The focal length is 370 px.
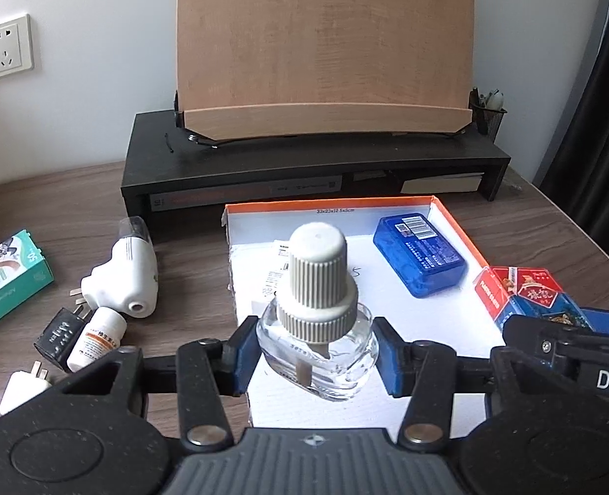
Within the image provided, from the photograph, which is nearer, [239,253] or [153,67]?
[239,253]

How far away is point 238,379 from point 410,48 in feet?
1.455

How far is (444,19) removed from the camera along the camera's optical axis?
0.395m

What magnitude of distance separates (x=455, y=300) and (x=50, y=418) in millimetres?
352

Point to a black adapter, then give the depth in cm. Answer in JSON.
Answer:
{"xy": [60, 338], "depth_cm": 24.5}

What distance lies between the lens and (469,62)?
43.5cm

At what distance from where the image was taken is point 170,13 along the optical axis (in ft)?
1.286

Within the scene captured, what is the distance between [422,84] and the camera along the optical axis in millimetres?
430

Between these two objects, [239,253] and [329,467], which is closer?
[329,467]

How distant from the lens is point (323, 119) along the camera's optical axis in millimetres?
399

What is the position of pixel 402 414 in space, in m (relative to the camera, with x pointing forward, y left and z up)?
(0.250, -0.073, -0.127)

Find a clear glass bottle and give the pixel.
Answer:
(319,348)

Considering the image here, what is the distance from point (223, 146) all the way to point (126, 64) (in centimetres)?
21.3

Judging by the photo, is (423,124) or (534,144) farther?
(534,144)

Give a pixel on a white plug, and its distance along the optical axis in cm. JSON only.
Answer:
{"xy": [23, 390], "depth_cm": 19.7}

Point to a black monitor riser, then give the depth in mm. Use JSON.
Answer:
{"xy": [319, 161], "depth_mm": 375}

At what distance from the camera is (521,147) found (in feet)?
2.512

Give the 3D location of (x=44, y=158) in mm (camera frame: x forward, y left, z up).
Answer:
(453, 404, 134)

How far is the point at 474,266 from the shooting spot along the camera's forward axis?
1.092 ft

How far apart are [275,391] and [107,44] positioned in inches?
18.48

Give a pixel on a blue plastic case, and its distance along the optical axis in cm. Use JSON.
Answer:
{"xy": [420, 254], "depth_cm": 33.9}

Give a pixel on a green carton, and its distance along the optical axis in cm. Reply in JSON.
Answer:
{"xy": [6, 279], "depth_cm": 26.6}

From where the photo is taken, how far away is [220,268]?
13.88 inches
